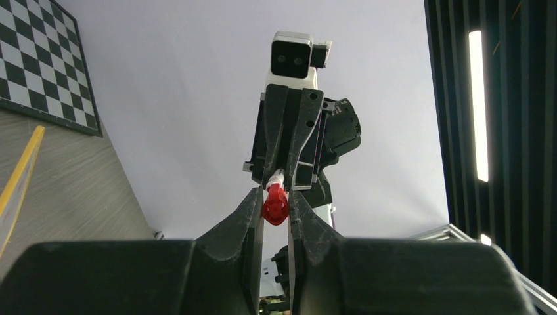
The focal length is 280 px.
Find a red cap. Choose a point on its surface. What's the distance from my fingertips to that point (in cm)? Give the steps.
Where the fingertips would meet: at (273, 193), depth ≈ 14.9 cm
Red cap: at (275, 206), depth ≈ 12.2 cm
Forward = object depth − fingertip depth = 12.2 − 14.9 = -2.7 cm
Right of the fingertips ≈ 0.1 cm
Down from the fingertips ≈ 0.2 cm
Straight-line distance = √(forward² + right² + down²) = √((-2.7)² + 0.1² + 0.2²) = 2.7 cm
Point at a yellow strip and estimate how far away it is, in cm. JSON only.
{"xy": [33, 144], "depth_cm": 25.6}
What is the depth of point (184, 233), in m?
0.883
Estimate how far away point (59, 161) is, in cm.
53.6
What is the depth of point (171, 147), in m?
0.802
